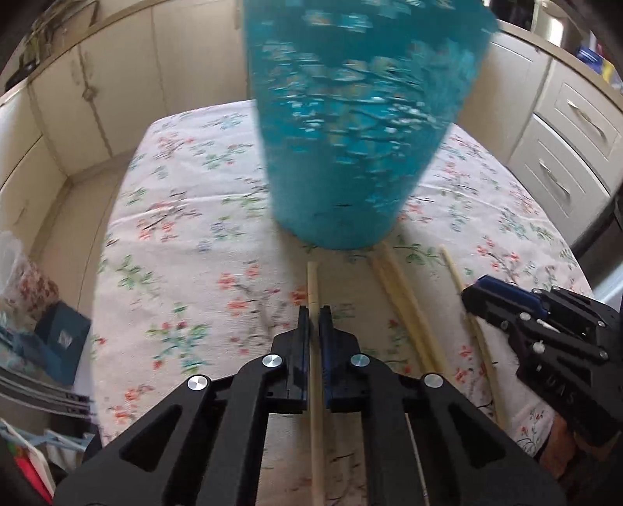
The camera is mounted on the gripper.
How much distance separates the camera from the basket at [350, 129]?
Answer: Approx. 8 cm
Order the point at [451, 139] and the point at [478, 230] by distance to the camera: which is closest?
Answer: The point at [478, 230]
Let me know the depth of the point at [212, 326].
Answer: Approx. 12 cm
From this vantage point, how far off is the point at [194, 367]?
Answer: Approx. 11 cm
Depth of the point at [480, 231] from the viewer?
Answer: Approx. 18 cm
Quick one: depth of the point at [316, 243]?
Answer: Approx. 16 cm
